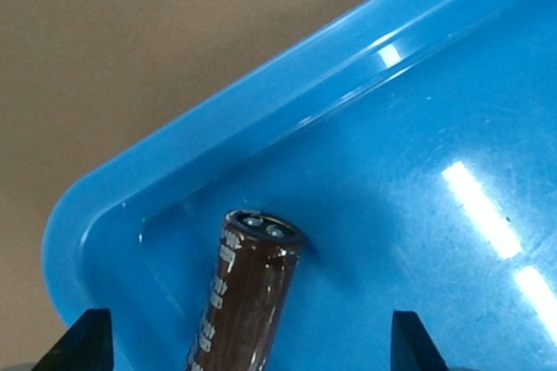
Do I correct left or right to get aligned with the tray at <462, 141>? right
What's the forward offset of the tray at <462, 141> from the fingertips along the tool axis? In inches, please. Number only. 0.4
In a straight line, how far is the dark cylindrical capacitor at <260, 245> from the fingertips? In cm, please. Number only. 3.7
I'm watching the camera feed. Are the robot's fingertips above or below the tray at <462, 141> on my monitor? below
